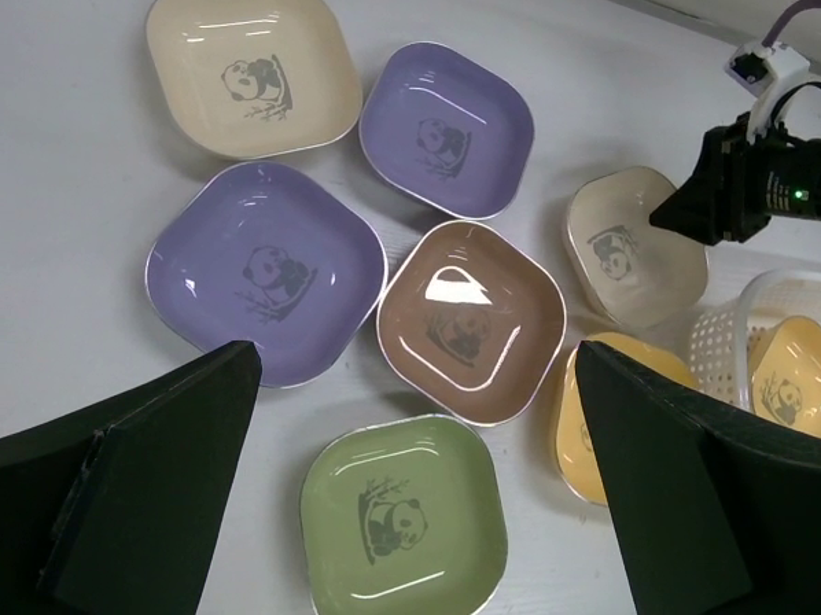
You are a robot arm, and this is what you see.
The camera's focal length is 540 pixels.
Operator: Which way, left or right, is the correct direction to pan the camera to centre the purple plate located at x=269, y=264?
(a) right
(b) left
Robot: (b)
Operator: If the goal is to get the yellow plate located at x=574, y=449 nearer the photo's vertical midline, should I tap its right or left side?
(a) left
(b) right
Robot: (b)
